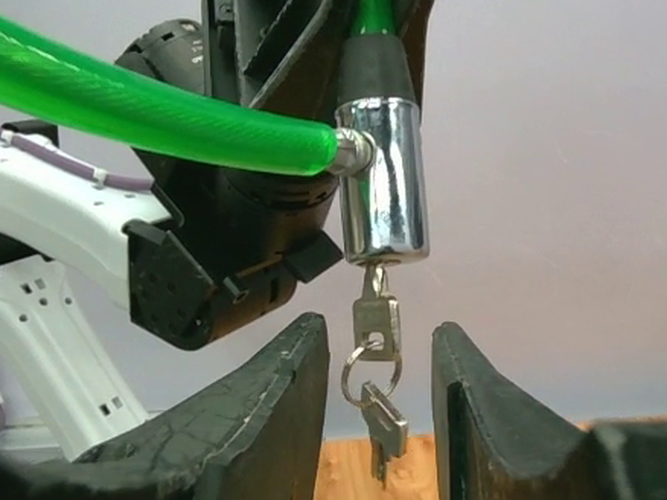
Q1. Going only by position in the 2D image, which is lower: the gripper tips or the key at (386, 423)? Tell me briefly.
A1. The key at (386, 423) is lower in the 2D image.

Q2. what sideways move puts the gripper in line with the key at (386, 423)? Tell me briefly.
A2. Estimate: 0.001 m right.

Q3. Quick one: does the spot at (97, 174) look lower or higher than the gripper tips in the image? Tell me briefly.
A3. The spot at (97, 174) is higher in the image.

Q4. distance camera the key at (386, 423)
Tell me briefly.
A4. Around 0.171 m.

